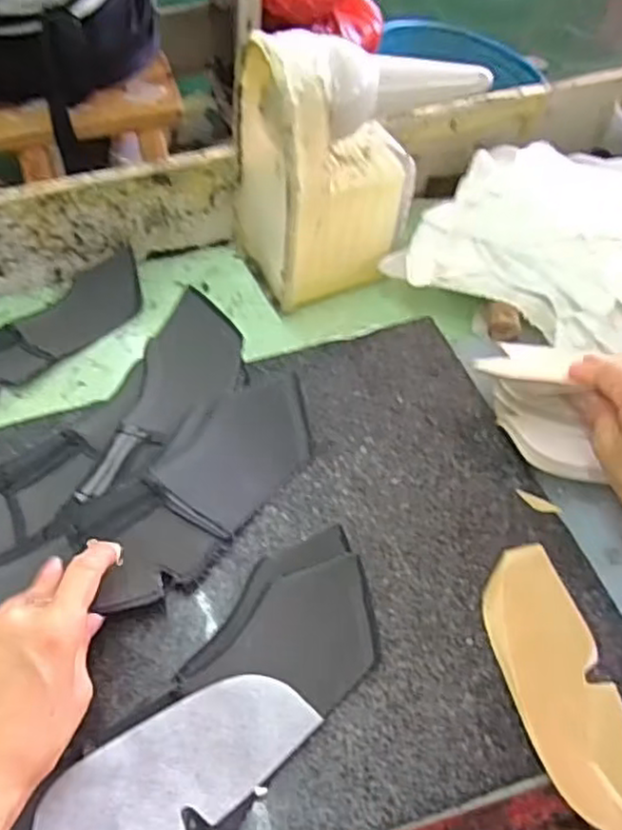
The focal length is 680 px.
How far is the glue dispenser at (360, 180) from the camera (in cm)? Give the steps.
Edge pixels: (297, 29), (297, 309)
Actual span ≈ 23.2 cm
Span in the image = 309 − 29 = 280 px
Depth = focal length × actual span / span in the image = 680 × 23.2 / 280 = 56.3 cm
